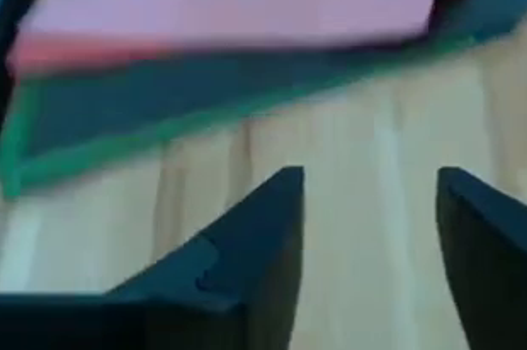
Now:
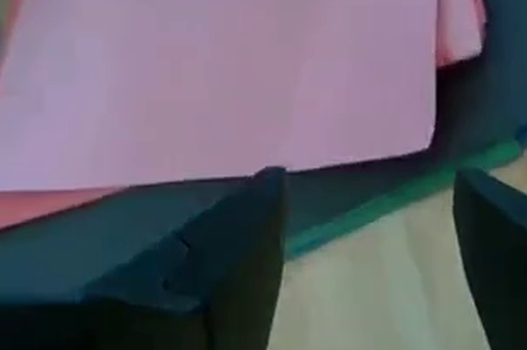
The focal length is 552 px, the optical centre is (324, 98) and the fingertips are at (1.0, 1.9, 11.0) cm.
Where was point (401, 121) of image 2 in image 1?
[401, 14]
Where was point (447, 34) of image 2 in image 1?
out of view
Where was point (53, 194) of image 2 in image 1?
[111, 37]
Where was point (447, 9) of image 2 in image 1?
out of view
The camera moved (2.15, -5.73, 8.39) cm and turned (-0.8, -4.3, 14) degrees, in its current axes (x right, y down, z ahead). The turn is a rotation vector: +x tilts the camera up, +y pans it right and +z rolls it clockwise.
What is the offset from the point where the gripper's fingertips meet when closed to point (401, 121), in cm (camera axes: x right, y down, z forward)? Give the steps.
Match in image 1: (401, 14)
Lens distortion: small
Corrected for the turn = (401, 14) rotated by (0.8, 4.3, -14) degrees = (420, -16)
Parallax in y = -16 - 121 = -137 px
Pixels from centre = -16 - 98 = -114 px
Depth = (focal length * move down - pixels from centre * move ahead) / parallax = (552 * (-5.73) - (-114) * 8.39) / (-137) = (-3162.96 - (-956.46)) / (-137) = -2206.5 / (-137) = 16.1 cm
Right of the camera = (x - centre x) * depth / focal length = (401 - 324) * 16.1 / 552 = 2.2 cm
Down from the camera = (y - centre y) * depth / focal length = (121 - 98) * 16.1 / 552 = 0.7 cm
From the fingertips = (right, down, depth) - fingertips = (2.2, 0.7, 16.1) - (1.0, 1.9, 11.0) = (1.2, -1.2, 5.1) cm
If I closed now, would that point be between the fingertips? no
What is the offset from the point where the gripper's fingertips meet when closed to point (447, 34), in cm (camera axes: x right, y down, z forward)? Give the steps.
Match in image 1: out of view, so can't triangulate
Depth by eye ~ 16.8 cm
Right of the camera = (x - centre x) * depth / focal length = (447 - 324) * 16.8 / 552 = 3.7 cm
Down from the camera = (y - centre y) * depth / focal length = (34 - 98) * 16.8 / 552 = -1.9 cm
From the fingertips = (right, down, depth) - fingertips = (3.7, -1.9, 16.8) - (1.0, 1.9, 11.0) = (2.7, -3.8, 5.8) cm
If I closed now, would that point be between the fingertips? no
